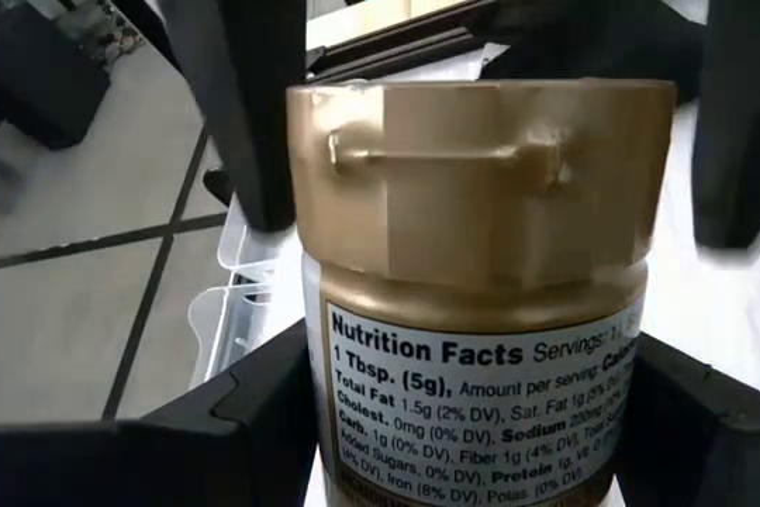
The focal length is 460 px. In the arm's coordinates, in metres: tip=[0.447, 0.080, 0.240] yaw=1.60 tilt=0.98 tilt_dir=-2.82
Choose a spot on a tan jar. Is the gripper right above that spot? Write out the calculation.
Tan jar: at (476, 185)
Where the gripper would land: (454, 337)
Gap right in the picture ~ 0.022 m
Gap up in the picture ~ -0.007 m, after correcting for the viewing angle (in raw pixels, the point is above the landing spot)
Picture right, in the arm's axes = (cos(yaw), sin(yaw)) = (cos(1.60), sin(1.60)) = (-0.029, 1.000)
Picture up, in the arm's axes = (-sin(yaw), cos(yaw)) = (-1.000, -0.029)
Move = gap right * picture right + gap up * picture up = 0.022 * (-0.029, 1.000) + (-0.007) * (-1.000, -0.029) = (0.006, 0.022) m
Target = tip + move = (0.447, 0.080) + (0.006, 0.022) = (0.453, 0.102) m
Distance to move = sqrt(0.006**2 + 0.022**2) = 0.023 m
Lined up (within 0.02 m)? 0.023 >= 0.02, so no
